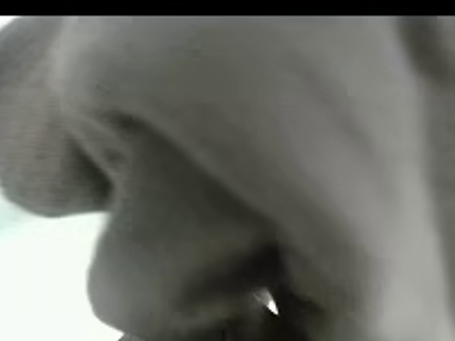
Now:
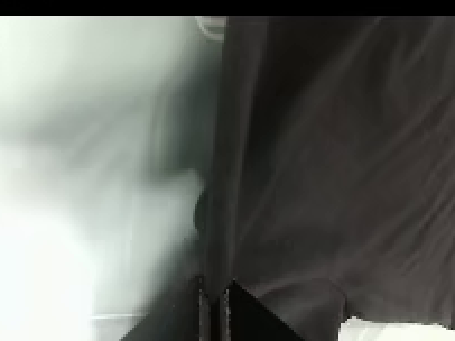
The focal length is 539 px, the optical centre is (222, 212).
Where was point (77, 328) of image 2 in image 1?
out of view
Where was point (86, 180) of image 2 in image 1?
out of view
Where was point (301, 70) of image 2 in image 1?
out of view
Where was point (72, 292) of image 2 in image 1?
out of view
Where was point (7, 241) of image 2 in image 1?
out of view
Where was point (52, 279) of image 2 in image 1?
out of view
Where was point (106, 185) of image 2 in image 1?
out of view
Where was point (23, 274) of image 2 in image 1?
out of view
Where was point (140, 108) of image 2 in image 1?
out of view
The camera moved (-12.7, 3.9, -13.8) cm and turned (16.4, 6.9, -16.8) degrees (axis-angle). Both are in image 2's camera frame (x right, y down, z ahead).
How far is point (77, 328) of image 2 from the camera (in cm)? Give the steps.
In image 1: out of view, so can't triangulate
Estimated depth: about 20.7 cm
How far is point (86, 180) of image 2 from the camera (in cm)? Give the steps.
In image 1: out of view, so can't triangulate
Estimated depth: about 17.3 cm
